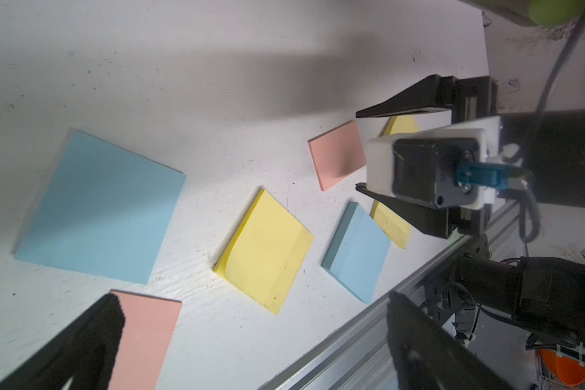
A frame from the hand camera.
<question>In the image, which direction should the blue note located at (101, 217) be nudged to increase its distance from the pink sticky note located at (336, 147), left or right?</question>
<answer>left</answer>
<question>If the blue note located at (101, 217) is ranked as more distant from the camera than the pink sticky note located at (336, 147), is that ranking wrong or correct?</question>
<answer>wrong</answer>
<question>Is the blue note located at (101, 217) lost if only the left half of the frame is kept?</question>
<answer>no</answer>
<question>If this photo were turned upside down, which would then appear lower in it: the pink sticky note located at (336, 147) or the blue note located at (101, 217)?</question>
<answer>the pink sticky note</answer>
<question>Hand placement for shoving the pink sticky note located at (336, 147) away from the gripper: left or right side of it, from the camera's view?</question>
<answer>left</answer>
